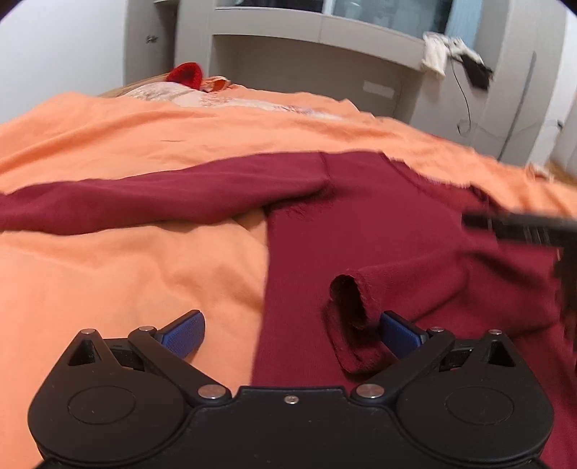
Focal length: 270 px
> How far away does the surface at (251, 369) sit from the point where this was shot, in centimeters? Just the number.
13
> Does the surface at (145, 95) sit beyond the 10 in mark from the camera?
Yes.
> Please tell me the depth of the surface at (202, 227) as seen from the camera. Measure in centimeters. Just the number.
22
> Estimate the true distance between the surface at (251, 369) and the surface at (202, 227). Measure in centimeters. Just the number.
13
